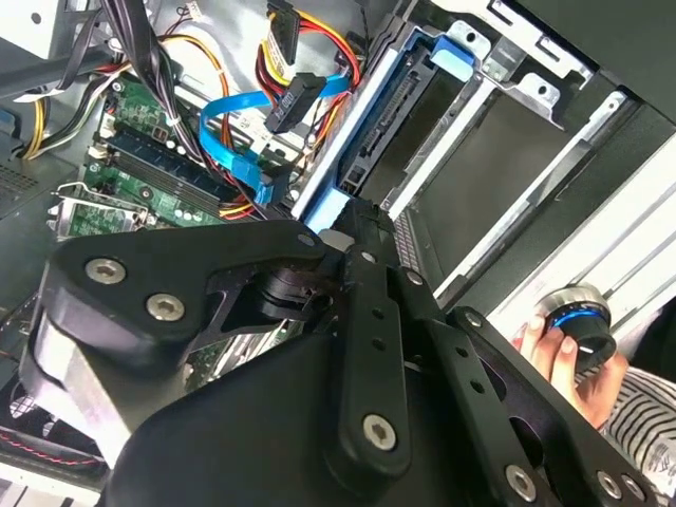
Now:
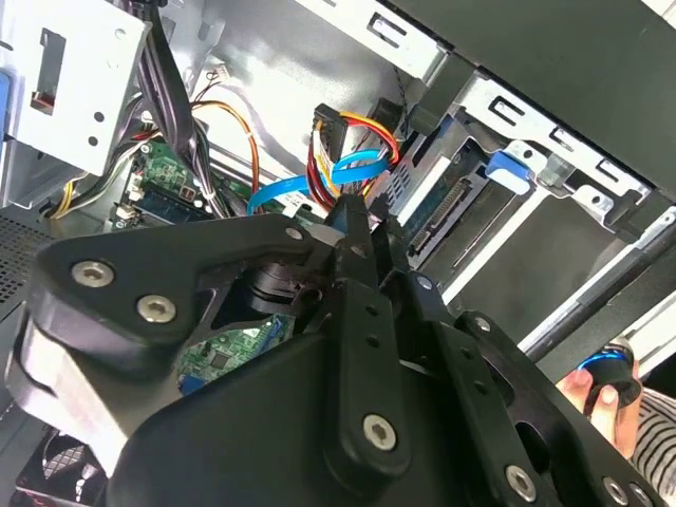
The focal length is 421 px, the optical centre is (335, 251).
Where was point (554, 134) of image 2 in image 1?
[491, 6]
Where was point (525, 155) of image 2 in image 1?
[468, 39]
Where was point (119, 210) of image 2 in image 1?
[91, 149]
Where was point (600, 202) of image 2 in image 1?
[546, 93]
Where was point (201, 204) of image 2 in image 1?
[173, 145]
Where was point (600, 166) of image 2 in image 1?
[540, 43]
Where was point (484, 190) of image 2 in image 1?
[431, 83]
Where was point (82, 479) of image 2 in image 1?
[51, 421]
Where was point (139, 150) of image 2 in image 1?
[111, 87]
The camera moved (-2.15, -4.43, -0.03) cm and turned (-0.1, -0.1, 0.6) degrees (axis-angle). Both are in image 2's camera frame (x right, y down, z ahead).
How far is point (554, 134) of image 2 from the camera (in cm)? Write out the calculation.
Same point in image 1: (491, 6)
Lens distortion: small
With the camera's turn undone = (491, 6) rotated by (0.1, 0.1, -0.6) degrees = (489, 3)
Shift in y = 3 − 134 = -131 px
Pixels from centre = 3 − 251 = -248 px
Depth = (focal length × move down − pixels from centre × move ahead) ÷ shift = (421 × (-4.43) − (-248) × (-0.03)) ÷ (-131) = (-1865.03 − 7.44) ÷ (-131) = -1872.47 ÷ (-131) = 14.3 cm
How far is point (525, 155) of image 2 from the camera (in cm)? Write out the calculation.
Same point in image 1: (468, 39)
Lens distortion: small
With the camera's turn undone = (468, 39) rotated by (0.1, 0.1, -0.6) degrees = (467, 37)
Shift in y = 37 − 155 = -118 px
Pixels from centre = 37 − 251 = -214 px
Depth = (focal length × move down − pixels from centre × move ahead) ÷ shift = (421 × (-4.43) − (-214) × (-0.03)) ÷ (-118) = (-1865.03 − 6.42) ÷ (-118) = -1871.45 ÷ (-118) = 15.9 cm
